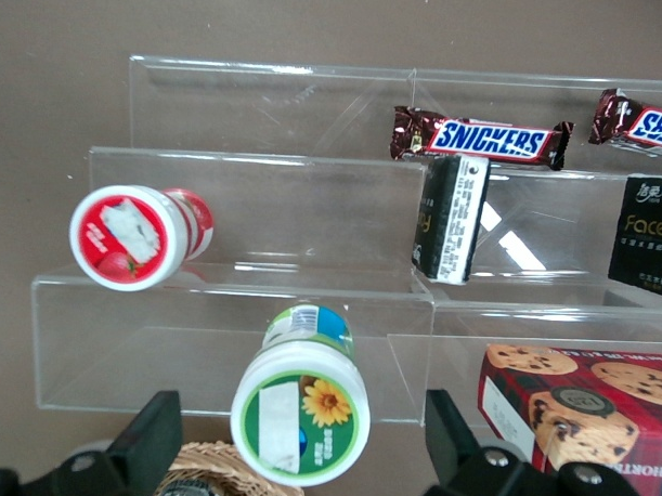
* **the green gum near 302,415 depth from viewpoint:** 159 mm.
* **further back: the spot at pixel 453,465 or the spot at pixel 541,70:** The spot at pixel 541,70.
* **the spot at pixel 410,464/the spot at pixel 184,288 closer to camera:** The spot at pixel 184,288.
* **camera range to the spot at pixel 20,330:** 390 mm.
* **the spot at pixel 390,271 z-depth:** 386 mm.
* **range to the spot at pixel 651,446:** 163 mm.
* **the spot at pixel 651,446 to the green gum near 302,415 straight line:** 138 mm.
